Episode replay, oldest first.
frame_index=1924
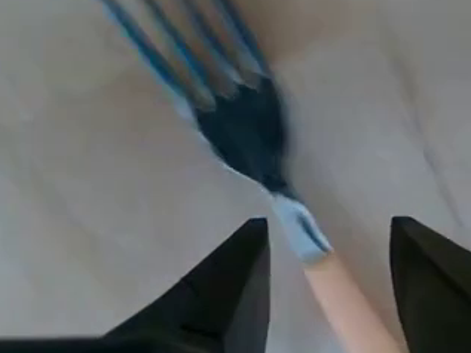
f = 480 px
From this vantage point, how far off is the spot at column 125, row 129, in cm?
12.0 centimeters

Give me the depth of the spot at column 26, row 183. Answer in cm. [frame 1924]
12.6 centimeters

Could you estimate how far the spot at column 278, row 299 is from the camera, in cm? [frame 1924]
14.2 centimeters

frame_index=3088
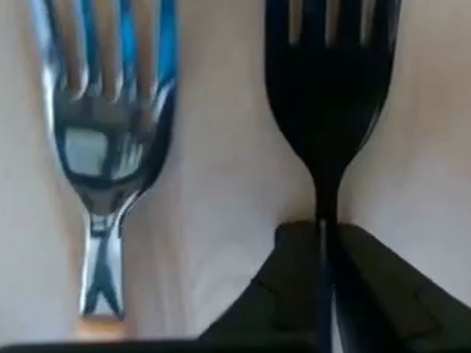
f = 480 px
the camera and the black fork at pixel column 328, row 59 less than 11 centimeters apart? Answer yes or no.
yes

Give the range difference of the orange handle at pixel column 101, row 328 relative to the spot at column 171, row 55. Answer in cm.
2.6 centimeters

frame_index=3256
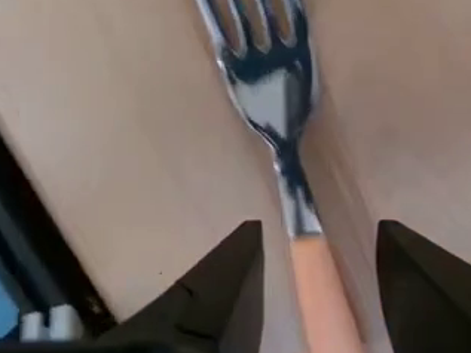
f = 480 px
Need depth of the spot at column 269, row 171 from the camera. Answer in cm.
13.2 centimeters

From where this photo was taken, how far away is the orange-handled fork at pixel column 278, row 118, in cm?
12.0 centimeters

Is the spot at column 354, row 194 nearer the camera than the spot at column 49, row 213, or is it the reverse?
the spot at column 354, row 194

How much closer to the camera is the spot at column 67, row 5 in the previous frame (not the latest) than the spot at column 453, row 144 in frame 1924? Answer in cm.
4.1 centimeters

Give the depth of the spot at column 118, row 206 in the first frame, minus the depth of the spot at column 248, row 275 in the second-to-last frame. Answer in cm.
2.8 centimeters

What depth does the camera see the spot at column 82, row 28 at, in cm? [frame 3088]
8.0 centimeters

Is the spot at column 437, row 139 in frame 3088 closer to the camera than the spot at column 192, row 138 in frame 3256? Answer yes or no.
yes

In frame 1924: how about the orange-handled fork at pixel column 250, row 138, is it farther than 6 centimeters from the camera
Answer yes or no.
yes

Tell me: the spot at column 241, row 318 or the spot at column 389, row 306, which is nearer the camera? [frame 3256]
the spot at column 241, row 318

